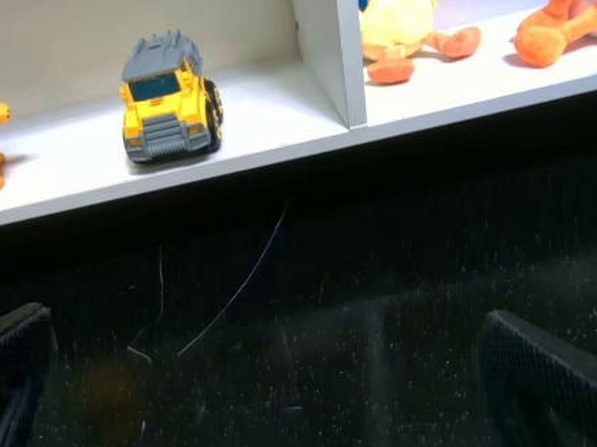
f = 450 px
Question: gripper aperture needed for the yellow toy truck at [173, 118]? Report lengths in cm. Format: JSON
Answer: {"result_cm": 6.6}

